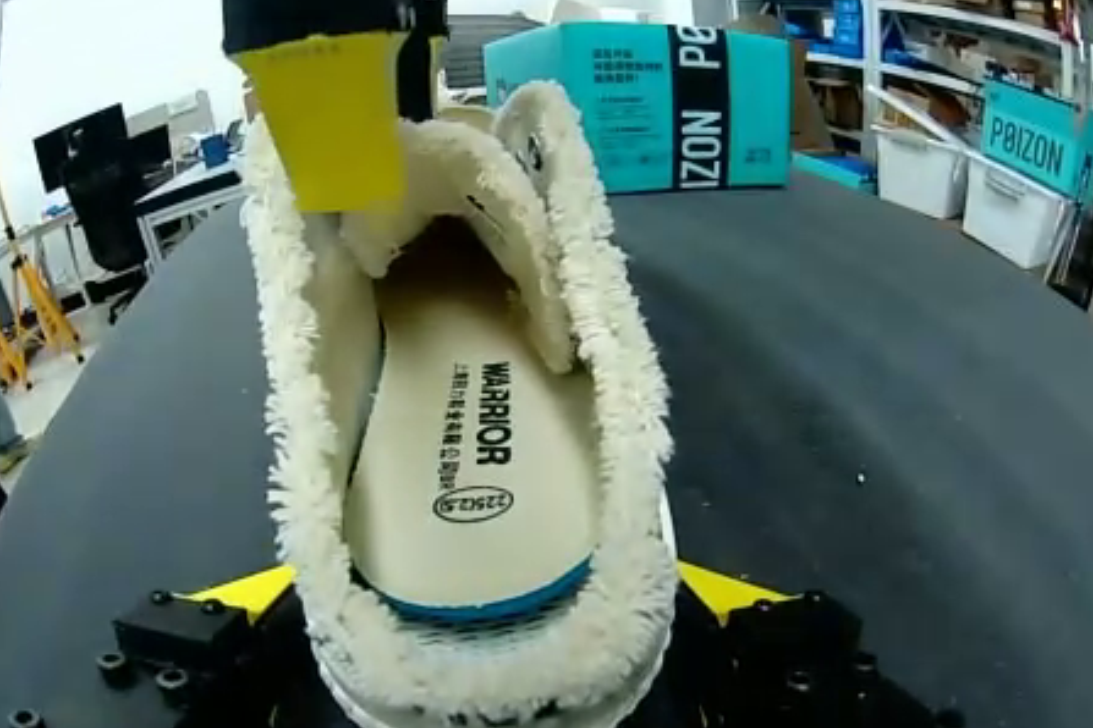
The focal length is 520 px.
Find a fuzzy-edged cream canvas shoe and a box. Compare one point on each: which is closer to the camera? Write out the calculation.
Fuzzy-edged cream canvas shoe: at (504, 575), depth ~ 8.4 cm
Box: at (683, 106), depth ~ 35.7 cm
Comparison: 8.4 < 35.7
Answer: fuzzy-edged cream canvas shoe
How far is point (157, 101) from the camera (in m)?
2.382
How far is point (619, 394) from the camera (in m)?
0.089
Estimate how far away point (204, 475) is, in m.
0.160
